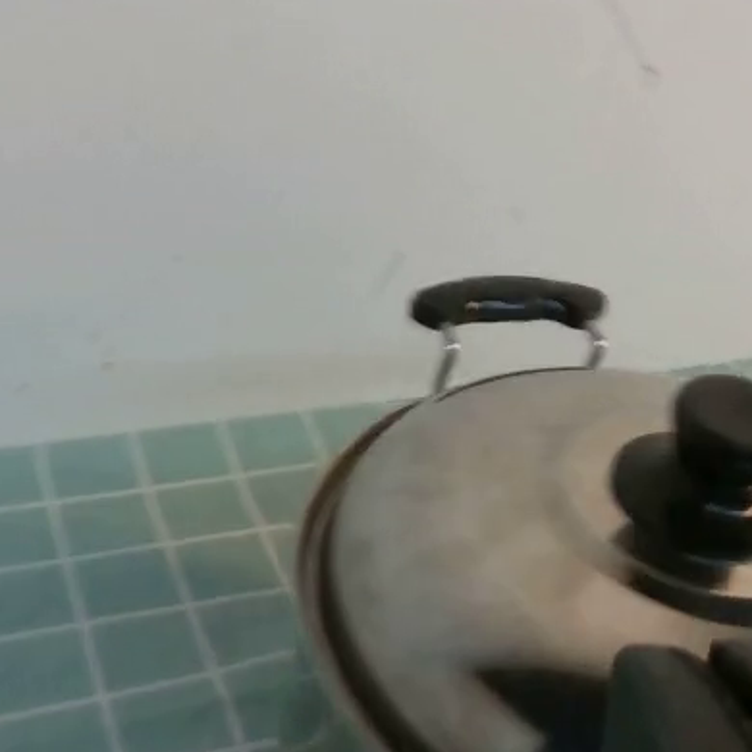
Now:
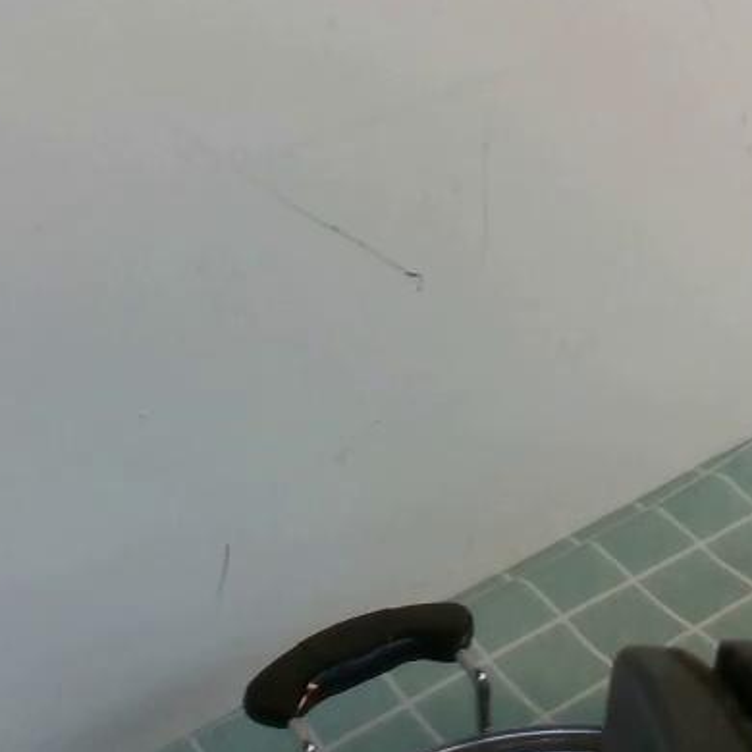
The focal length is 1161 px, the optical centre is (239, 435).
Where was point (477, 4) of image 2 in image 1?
out of view
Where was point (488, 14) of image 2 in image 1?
out of view
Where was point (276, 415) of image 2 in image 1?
[476, 131]
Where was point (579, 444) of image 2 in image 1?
[709, 265]
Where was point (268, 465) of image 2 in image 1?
[453, 176]
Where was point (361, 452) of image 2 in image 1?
[530, 195]
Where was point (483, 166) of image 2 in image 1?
out of view
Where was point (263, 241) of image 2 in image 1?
out of view
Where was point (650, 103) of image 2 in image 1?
out of view
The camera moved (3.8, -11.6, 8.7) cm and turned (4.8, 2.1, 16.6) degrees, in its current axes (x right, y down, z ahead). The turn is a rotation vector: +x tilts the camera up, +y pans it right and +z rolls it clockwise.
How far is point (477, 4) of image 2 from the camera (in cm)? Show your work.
Match in image 1: out of view, so can't triangulate
Estimated depth ≈ 44.9 cm
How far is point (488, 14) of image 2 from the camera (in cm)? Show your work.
Match in image 1: out of view, so can't triangulate
Estimated depth ≈ 45.4 cm
